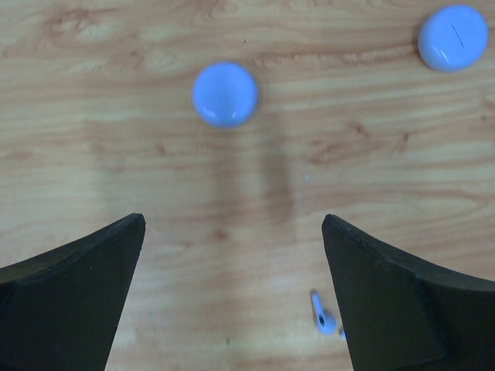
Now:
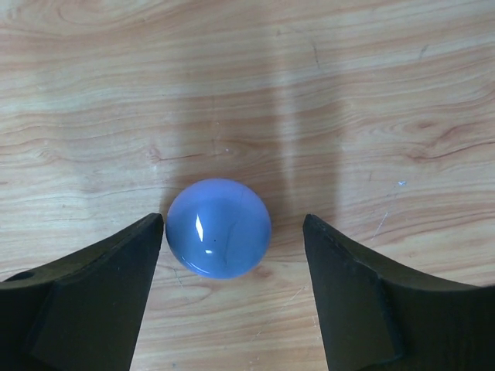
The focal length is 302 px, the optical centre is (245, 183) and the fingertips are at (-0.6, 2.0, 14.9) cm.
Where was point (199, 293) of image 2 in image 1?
[177, 249]
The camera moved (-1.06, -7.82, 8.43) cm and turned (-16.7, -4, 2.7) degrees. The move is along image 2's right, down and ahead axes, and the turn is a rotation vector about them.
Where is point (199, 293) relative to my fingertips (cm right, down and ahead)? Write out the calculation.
In image 1: (177, 249)
Lens distortion: small
With the camera's turn undone = (177, 249) rotated by (16.7, 4, -2.7) degrees = (201, 162)
Parallax in y = 162 - 293 = -131 px
Pixels from centre = 162 - 183 = -21 px
Depth = (focal length * move down - pixels from centre * move ahead) / parallax = (302 * (-7.82) - (-21) * 8.43) / (-131) = (-2361.64 - (-177.03)) / (-131) = -2184.61 / (-131) = 16.7 cm
Right of the camera = (x - centre x) * depth / focal length = (199 - 245) * 16.7 / 302 = -2.5 cm
Down from the camera = (y - centre y) * depth / focal length = (293 - 183) * 16.7 / 302 = 6.1 cm
From the fingertips = (right, down, depth) - fingertips = (-2.5, 6.1, 16.7) - (-0.6, 2.0, 14.9) = (-1.9, 4.1, 1.8) cm
Would the fingertips close on that exact spot? no
